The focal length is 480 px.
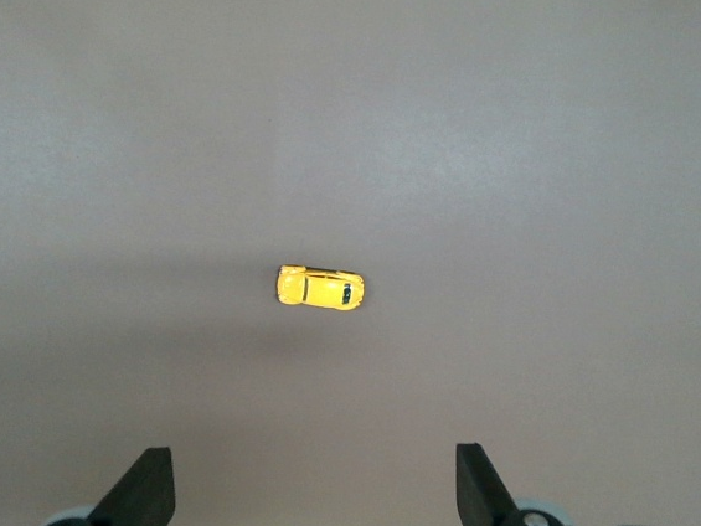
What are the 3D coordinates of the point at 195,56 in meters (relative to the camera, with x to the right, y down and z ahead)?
(-0.183, -0.244, 0.571)

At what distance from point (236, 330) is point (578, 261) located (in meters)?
0.438

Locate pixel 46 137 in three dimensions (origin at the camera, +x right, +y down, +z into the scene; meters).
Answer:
(-0.372, -0.154, 0.585)

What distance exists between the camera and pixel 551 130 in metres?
0.573

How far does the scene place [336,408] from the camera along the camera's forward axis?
2.045 ft

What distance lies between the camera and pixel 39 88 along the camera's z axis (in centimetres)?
57.8

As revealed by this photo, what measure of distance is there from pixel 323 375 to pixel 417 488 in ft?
0.662

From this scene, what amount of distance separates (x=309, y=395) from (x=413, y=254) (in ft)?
0.742

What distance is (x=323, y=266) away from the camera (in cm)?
60.1

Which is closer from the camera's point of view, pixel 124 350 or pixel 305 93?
pixel 305 93

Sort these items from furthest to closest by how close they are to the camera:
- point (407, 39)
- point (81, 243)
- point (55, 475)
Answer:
point (55, 475), point (81, 243), point (407, 39)

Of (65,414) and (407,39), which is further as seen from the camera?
(65,414)

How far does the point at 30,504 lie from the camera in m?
0.648

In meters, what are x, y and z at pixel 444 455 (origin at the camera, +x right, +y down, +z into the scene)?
(0.125, 0.256, 0.628)

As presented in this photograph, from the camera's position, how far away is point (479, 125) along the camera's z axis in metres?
0.574

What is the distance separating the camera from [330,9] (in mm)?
561

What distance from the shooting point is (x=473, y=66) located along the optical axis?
56.6 cm

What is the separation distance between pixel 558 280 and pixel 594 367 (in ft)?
0.410

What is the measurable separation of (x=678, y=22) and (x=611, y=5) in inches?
3.13

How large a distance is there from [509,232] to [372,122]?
8.39 inches

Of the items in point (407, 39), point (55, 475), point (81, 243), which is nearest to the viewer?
point (407, 39)

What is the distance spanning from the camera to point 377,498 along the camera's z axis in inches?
25.10

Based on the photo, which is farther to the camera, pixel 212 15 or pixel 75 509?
pixel 75 509
